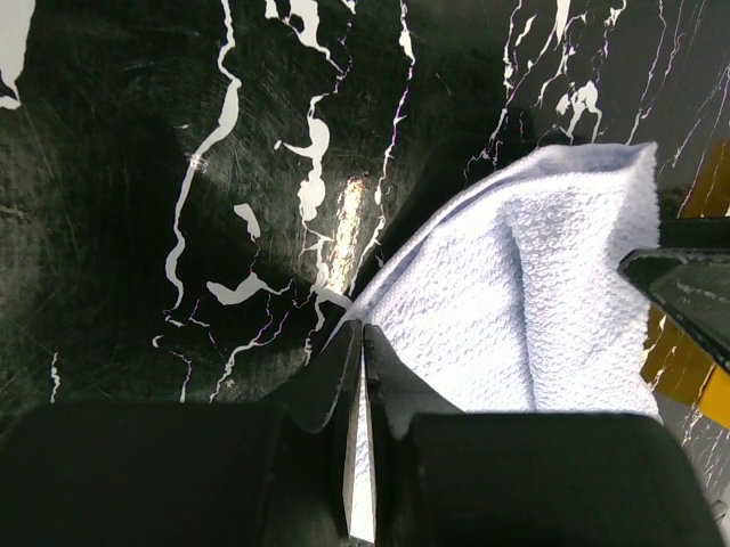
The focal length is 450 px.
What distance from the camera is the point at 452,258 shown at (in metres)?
0.156

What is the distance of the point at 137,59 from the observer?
9.6 centimetres

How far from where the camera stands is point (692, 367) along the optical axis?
1.164 feet

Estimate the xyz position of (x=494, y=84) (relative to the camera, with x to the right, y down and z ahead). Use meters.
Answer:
(0.043, -0.066, 0.150)

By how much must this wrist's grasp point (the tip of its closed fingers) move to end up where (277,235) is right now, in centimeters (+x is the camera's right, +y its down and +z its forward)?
(-2.4, -3.1, -2.1)

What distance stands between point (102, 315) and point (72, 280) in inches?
0.44

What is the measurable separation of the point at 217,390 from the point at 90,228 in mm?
59

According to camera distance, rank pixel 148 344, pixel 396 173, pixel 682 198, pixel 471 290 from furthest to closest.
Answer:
1. pixel 682 198
2. pixel 471 290
3. pixel 396 173
4. pixel 148 344

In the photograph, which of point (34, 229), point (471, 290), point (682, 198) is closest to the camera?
point (34, 229)

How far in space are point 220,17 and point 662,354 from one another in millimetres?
341

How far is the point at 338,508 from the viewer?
0.218 feet

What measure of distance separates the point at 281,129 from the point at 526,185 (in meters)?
0.081

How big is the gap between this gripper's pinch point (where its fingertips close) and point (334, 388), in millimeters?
62

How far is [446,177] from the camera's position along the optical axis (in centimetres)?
15.3

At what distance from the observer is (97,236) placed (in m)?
0.104

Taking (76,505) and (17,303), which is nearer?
(76,505)

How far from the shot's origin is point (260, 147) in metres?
0.117

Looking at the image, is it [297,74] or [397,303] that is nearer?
[297,74]

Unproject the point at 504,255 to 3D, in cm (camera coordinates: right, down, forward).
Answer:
(5.2, -0.8, 16.8)

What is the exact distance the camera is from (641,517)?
29mm

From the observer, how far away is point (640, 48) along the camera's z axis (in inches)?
7.22

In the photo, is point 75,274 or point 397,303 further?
point 397,303

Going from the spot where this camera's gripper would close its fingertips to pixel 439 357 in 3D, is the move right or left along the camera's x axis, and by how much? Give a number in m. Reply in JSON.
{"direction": "right", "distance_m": 0.030}

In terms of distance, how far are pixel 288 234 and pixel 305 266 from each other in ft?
0.039

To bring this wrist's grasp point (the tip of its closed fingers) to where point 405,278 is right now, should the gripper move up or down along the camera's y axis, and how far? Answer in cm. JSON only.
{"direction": "up", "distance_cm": 1.9}

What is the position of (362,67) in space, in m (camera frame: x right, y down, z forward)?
(-0.001, -0.059, 0.123)

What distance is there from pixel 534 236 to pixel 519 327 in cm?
4.7
